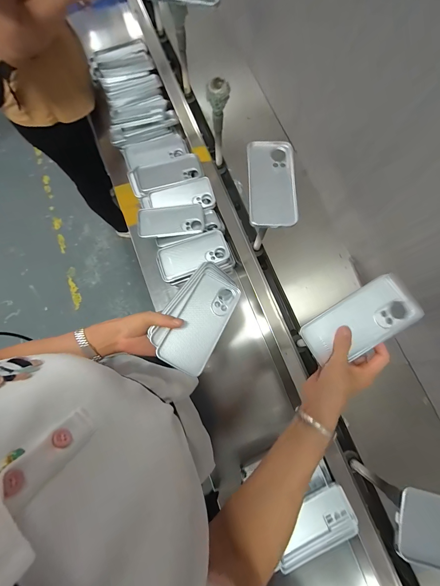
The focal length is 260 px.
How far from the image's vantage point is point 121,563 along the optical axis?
0.545ft

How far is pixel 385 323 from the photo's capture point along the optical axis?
388 mm

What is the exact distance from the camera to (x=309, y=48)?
1.721 ft

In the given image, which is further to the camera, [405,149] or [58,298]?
[58,298]

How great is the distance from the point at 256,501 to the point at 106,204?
1.508m

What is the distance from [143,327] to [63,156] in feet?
4.215

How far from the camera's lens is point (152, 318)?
413mm

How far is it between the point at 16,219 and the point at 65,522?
1.942 meters

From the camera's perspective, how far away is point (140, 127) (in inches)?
29.38

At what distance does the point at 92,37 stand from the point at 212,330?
252.6 cm

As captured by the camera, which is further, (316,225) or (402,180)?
(316,225)

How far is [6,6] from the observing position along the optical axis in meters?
0.521

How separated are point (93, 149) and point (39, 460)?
4.603ft

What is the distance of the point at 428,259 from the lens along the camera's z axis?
46.3 cm

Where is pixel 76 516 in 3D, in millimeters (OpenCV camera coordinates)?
(-93, 144, 173)

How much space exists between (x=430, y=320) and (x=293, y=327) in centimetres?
30.0

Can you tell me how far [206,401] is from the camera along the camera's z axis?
93.5 cm

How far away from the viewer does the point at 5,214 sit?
5.314ft

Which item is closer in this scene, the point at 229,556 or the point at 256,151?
the point at 229,556

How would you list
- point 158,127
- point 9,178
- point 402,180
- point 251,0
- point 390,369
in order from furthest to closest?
point 9,178 → point 251,0 → point 158,127 → point 390,369 → point 402,180

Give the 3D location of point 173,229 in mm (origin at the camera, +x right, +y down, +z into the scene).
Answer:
(-116, -160, 657)

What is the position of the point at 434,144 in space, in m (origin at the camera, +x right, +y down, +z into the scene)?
(0.299, -0.208, 0.361)

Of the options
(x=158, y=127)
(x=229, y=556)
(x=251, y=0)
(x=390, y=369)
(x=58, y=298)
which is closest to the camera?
(x=229, y=556)
